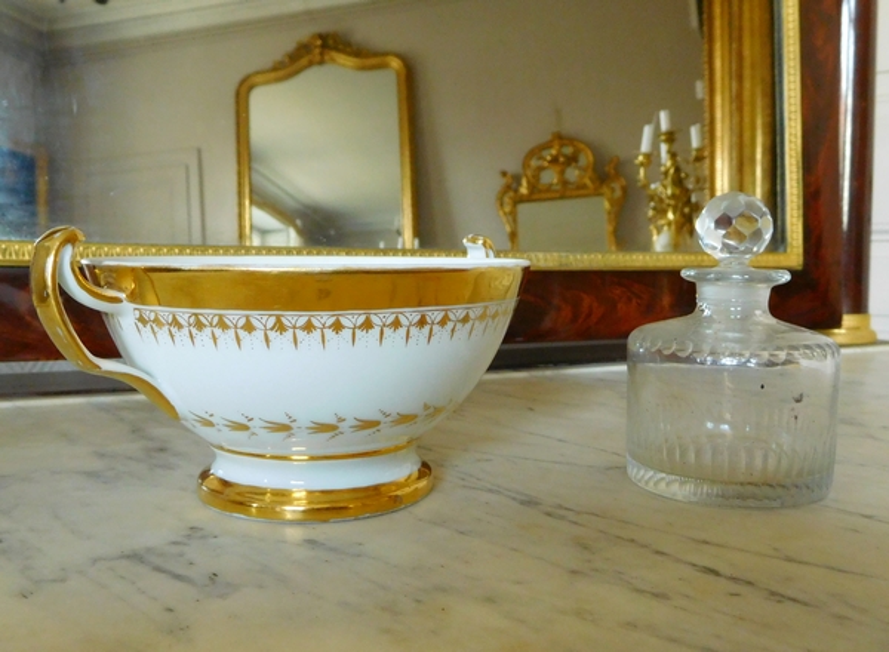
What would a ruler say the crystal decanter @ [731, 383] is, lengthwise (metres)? About 0.121 metres
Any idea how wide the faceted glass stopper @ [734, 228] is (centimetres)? About 2.9 centimetres
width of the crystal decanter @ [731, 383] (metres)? About 0.081 metres
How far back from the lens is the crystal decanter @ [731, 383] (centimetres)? About 43.7 centimetres
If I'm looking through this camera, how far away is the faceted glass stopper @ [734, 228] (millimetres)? About 422 millimetres
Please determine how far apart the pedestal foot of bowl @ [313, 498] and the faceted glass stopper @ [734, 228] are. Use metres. About 0.188 metres
